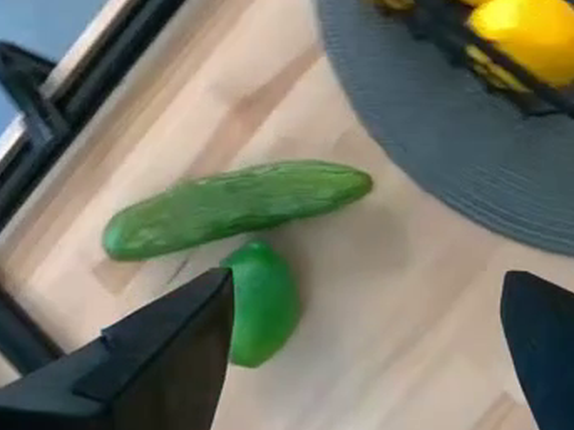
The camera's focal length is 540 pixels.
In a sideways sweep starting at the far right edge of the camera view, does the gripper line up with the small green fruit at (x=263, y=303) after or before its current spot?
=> after
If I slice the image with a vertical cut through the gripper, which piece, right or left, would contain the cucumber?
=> left
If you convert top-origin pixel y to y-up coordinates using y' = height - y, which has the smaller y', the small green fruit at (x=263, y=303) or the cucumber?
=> the small green fruit
